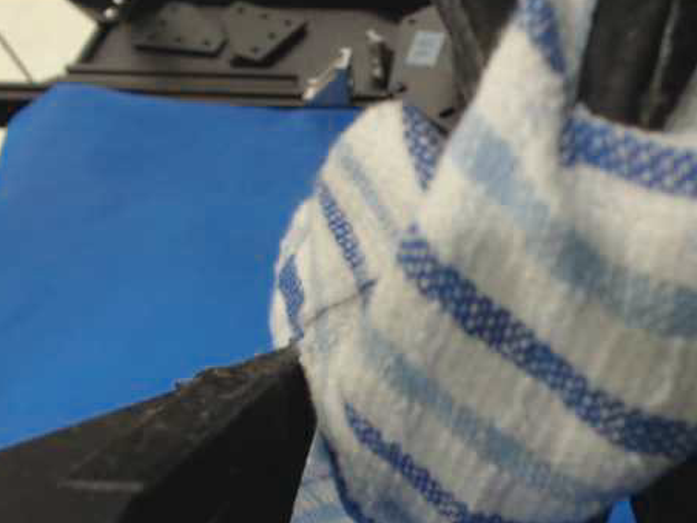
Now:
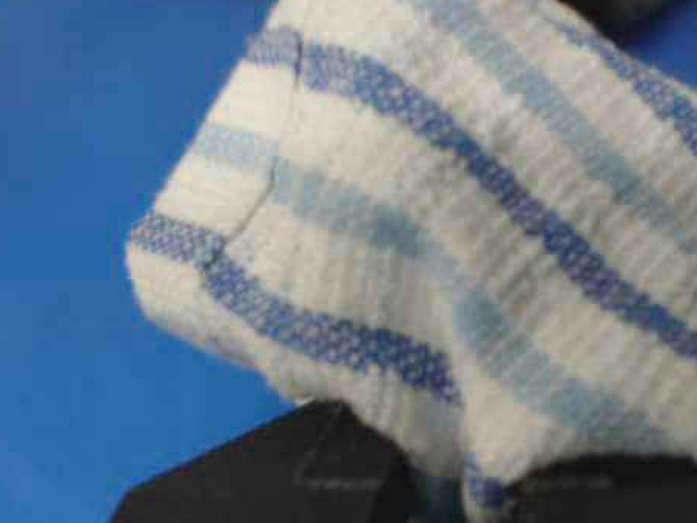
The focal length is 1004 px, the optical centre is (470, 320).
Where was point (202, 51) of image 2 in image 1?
[248, 197]
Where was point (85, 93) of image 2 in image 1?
[131, 234]
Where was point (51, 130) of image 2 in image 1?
[95, 270]
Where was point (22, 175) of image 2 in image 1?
[63, 313]
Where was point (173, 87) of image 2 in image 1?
[218, 231]
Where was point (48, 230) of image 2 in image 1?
[85, 371]
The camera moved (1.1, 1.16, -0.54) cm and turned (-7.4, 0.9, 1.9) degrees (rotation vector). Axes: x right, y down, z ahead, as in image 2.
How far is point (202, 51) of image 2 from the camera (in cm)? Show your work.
Match in image 1: (248, 197)
Lens distortion: small
With the camera's turn undone = (248, 197) rotated by (7.4, -0.9, -1.9) degrees = (220, 70)
Parallax in y = 70 - 51 = 19 px
Pixels from centre = 70 - 320 = -250 px
Depth = (focal length · move down - pixels from centre · move ahead) / parallax = (1004 · 1.16 - (-250) · (-0.54)) / 19 = (1164.64 - 135) / 19 = 1029.64 / 19 = 54.2 cm
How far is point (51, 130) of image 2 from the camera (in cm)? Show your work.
Match in image 1: (95, 270)
Lens distortion: small
With the camera's turn undone = (95, 270) rotated by (7.4, -0.9, -1.9) degrees = (68, 151)
Parallax in y = 151 - 130 = 21 px
Pixels from centre = 151 - 320 = -169 px
Depth = (focal length · move down - pixels from centre · move ahead) / parallax = (1004 · 1.16 - (-169) · (-0.54)) / 21 = (1164.64 - 91.26) / 21 = 1073.38 / 21 = 51.1 cm
